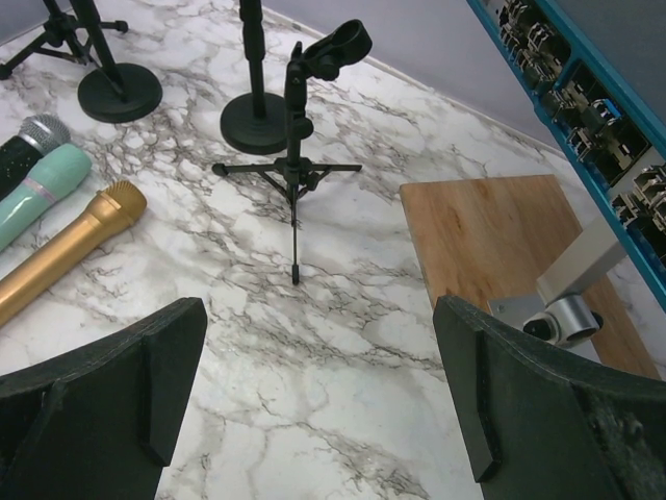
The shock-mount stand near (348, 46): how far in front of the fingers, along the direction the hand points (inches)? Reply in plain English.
Along the tool axis, the shock-mount stand near (348, 46) sits beyond the tool tip by 9.6 in.
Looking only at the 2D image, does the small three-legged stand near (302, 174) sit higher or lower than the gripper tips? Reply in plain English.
The small three-legged stand near (302, 174) is higher in the 2D image.
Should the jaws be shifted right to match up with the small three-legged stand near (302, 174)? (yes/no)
No
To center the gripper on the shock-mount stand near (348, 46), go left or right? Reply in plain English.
Relative to the end effector, the shock-mount stand near (348, 46) falls on the right.
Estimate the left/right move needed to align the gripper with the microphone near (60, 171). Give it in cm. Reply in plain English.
For the fingers to line up with the microphone near (60, 171), the hand should shift 30.4 cm to the left.
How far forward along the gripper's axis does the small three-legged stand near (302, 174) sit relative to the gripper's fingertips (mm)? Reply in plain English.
The small three-legged stand near (302, 174) lies ahead of the gripper tips, along the gripper axis, by 273 mm.
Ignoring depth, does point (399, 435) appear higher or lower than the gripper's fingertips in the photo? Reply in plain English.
Point (399, 435) is lower in the photo.
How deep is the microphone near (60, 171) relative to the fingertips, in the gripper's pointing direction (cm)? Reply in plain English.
Moving straight along its axis, the tool tip reaches the level of the microphone near (60, 171) after 28.7 cm.
